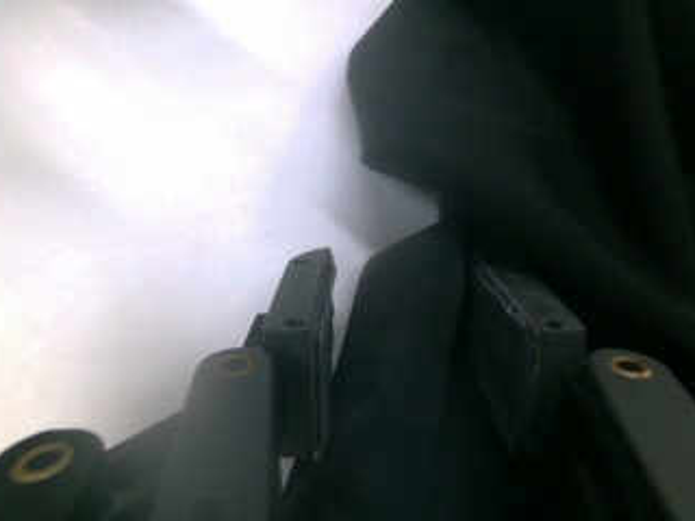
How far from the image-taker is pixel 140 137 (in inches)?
5.34

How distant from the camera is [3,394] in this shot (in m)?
0.10

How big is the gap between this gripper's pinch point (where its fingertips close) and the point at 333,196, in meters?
0.03

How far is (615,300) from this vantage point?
0.293 feet

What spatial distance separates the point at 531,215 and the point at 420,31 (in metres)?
0.07

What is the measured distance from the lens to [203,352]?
0.11 m

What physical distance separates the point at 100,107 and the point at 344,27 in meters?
0.08

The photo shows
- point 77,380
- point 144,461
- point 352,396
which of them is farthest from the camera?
point 77,380

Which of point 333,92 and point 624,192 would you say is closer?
point 624,192

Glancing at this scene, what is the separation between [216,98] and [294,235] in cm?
5.4

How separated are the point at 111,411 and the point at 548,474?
0.09m

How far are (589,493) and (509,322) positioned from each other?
0.086 feet

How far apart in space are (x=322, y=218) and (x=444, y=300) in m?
0.05

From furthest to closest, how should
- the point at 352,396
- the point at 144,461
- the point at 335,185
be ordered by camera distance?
the point at 335,185
the point at 352,396
the point at 144,461

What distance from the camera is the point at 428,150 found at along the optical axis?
4.14 inches

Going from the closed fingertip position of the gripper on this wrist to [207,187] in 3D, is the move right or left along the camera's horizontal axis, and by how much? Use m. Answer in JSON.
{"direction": "left", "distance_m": 0.050}

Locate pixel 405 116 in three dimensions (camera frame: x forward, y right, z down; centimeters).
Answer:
(11.5, 1.4, -3.5)

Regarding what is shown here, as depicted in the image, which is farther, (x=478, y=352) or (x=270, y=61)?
(x=270, y=61)

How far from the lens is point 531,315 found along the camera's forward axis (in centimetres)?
7.1

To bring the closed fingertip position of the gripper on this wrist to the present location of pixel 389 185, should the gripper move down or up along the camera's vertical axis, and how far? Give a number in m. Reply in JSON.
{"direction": "up", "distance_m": 0.027}

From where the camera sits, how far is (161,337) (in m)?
0.11

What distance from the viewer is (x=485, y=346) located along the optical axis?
85 mm

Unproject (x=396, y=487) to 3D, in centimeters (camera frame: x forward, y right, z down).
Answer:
(7.5, 0.8, 3.6)

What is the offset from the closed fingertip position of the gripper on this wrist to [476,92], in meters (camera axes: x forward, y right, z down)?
(0.003, 0.020, -0.048)

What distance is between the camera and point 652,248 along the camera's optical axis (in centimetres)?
9.7

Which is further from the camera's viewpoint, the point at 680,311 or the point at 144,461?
the point at 680,311

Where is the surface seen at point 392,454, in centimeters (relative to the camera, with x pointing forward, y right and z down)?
(7.6, 0.7, 3.2)
